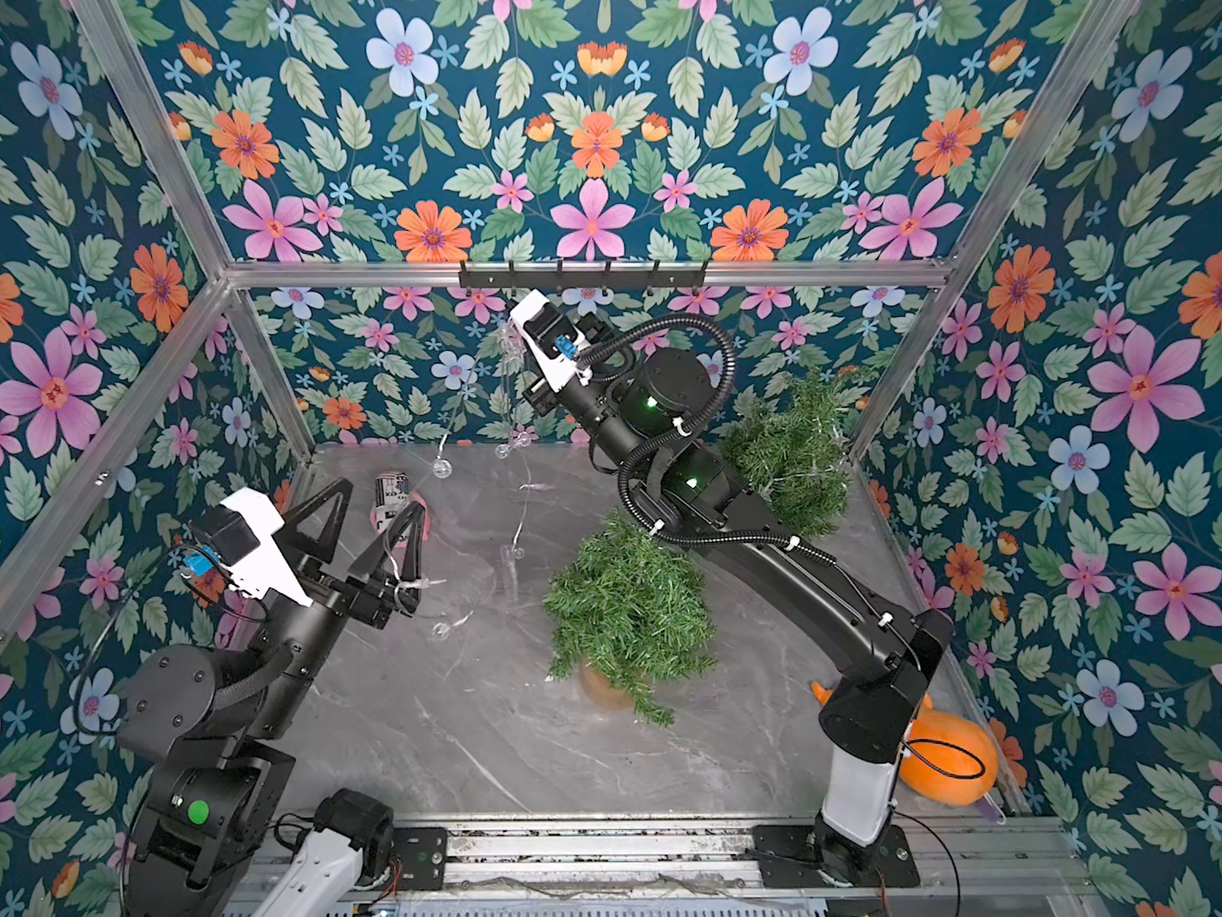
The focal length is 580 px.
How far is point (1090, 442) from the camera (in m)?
0.736
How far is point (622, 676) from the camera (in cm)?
75.5
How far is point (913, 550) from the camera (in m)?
1.089
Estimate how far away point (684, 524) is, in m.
0.507
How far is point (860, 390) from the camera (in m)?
1.160
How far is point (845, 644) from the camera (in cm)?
46.5
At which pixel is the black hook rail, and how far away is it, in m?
(511, 280), 0.933 m
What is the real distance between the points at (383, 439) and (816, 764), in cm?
99.9
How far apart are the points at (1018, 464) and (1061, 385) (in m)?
0.126
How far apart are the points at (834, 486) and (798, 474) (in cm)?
7.2
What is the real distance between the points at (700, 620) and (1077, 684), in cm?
54.9
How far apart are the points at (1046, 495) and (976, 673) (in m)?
0.316
